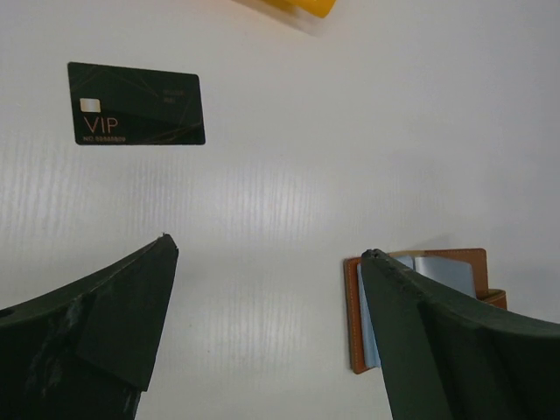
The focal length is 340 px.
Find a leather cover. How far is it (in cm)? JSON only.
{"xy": [473, 255], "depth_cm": 33.4}
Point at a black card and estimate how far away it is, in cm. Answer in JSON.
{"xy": [123, 105], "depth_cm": 22.9}
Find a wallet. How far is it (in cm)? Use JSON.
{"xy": [364, 356], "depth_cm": 30.4}
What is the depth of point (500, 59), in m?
0.464
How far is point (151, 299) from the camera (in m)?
0.127
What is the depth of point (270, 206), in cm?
27.9
